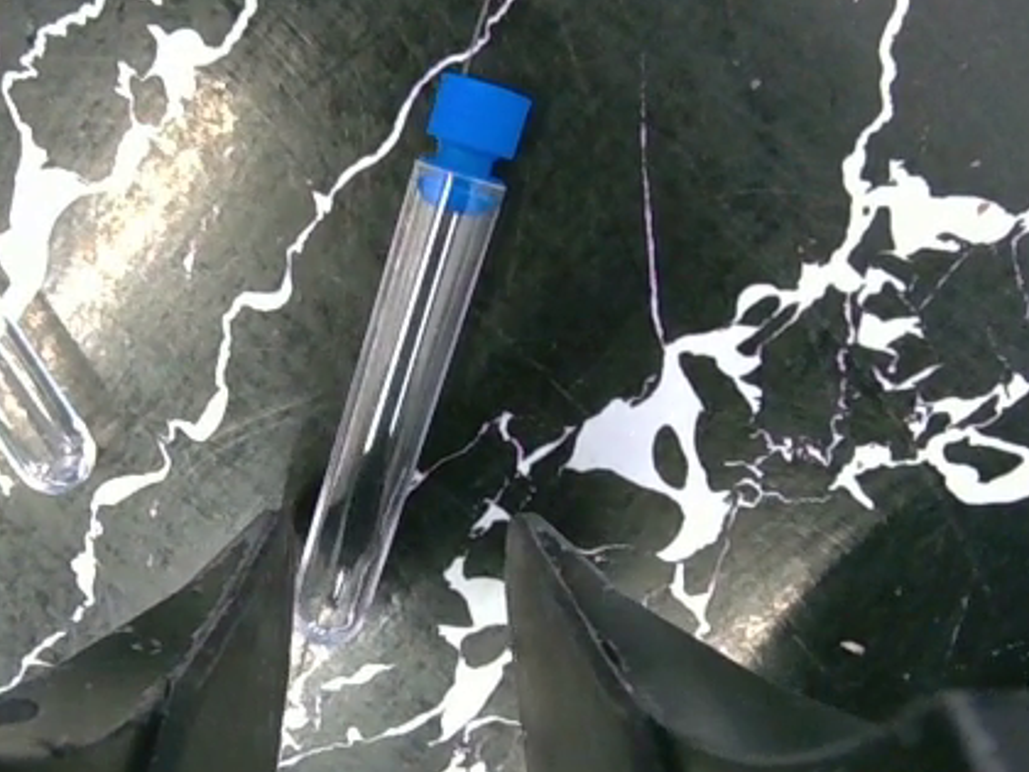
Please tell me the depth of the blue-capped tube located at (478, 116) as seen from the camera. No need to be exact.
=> roughly 13cm
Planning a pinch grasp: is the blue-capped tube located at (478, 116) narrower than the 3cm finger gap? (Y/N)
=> Y
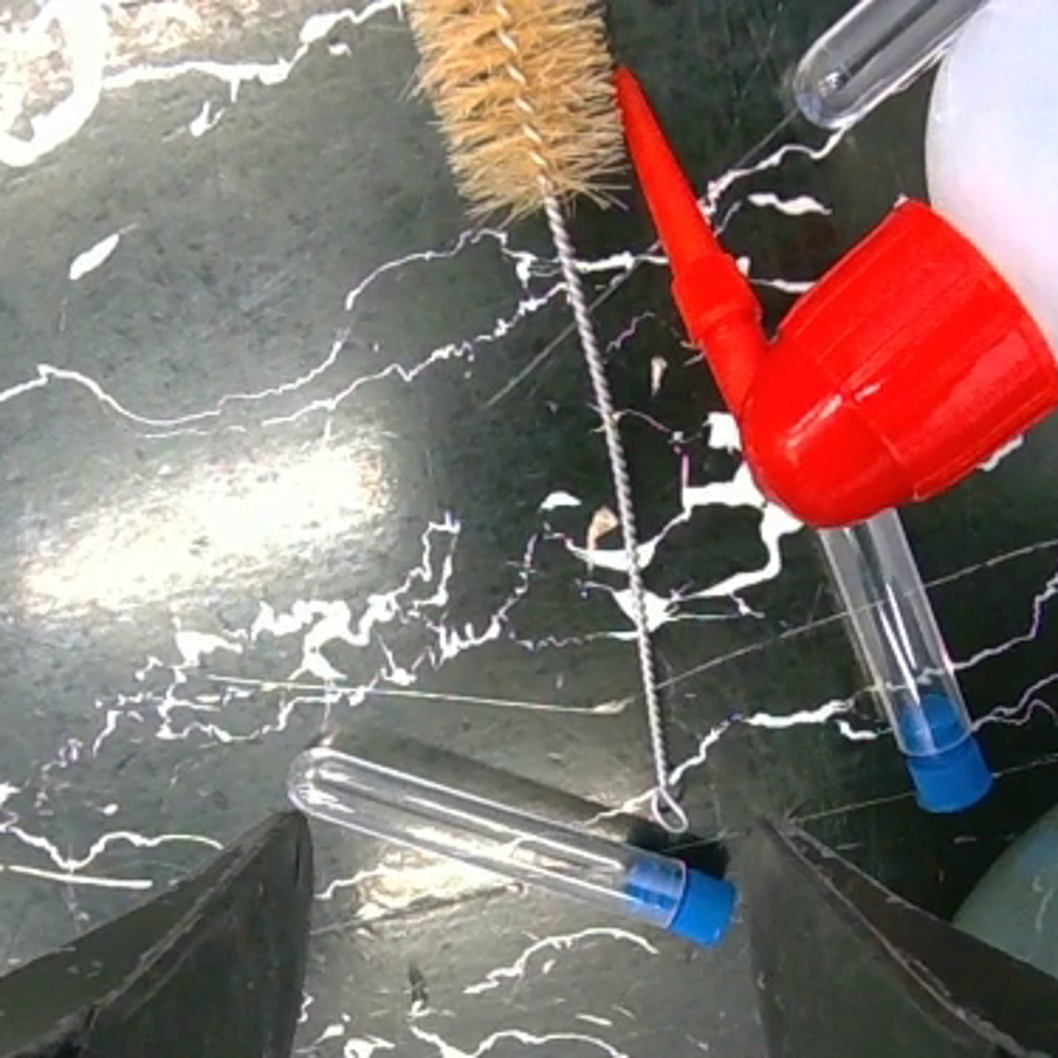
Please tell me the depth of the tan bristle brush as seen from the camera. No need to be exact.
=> roughly 15cm
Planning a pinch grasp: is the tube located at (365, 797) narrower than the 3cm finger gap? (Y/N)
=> Y
